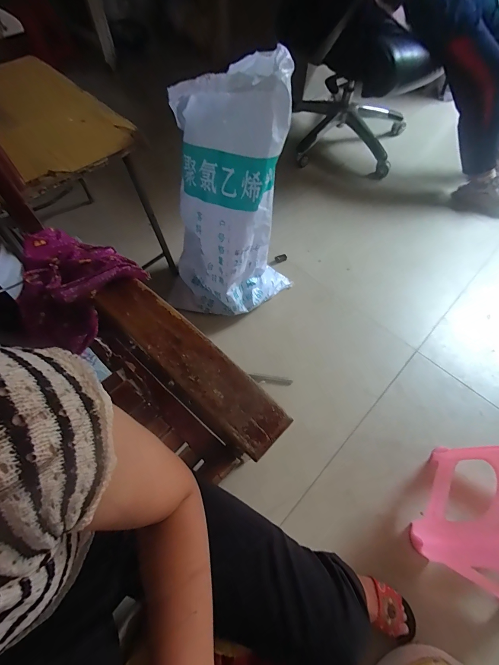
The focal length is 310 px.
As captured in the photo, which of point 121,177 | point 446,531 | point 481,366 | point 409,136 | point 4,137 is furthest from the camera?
point 409,136

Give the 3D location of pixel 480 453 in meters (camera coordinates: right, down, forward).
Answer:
(0.540, 0.284, 0.706)

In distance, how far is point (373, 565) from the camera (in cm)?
71.9

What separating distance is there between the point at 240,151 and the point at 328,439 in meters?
0.79

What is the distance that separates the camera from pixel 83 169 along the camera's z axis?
69.8 cm

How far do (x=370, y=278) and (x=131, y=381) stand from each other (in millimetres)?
949

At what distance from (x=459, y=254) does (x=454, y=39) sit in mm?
746

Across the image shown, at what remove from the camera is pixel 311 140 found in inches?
57.37

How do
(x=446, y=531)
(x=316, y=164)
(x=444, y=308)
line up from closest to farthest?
(x=446, y=531)
(x=444, y=308)
(x=316, y=164)

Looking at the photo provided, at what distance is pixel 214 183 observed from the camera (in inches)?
30.42

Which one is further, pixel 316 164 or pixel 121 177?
pixel 316 164

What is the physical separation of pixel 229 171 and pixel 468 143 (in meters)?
1.21

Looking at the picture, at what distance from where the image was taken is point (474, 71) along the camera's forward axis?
3.855 feet

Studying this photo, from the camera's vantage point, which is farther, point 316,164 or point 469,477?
point 316,164

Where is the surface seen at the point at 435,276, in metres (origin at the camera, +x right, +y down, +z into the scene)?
(0.734, -0.216, 1.219)

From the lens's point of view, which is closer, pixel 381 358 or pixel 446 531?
pixel 446 531

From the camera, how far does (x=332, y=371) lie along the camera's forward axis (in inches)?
39.24

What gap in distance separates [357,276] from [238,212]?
616 millimetres

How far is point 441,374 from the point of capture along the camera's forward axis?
1.00m

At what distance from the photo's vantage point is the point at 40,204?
119.4cm

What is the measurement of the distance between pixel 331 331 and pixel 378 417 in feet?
1.03

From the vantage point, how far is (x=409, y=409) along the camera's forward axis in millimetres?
943

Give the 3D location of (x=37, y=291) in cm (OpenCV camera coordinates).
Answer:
(-37.2, -7.2, 54.9)
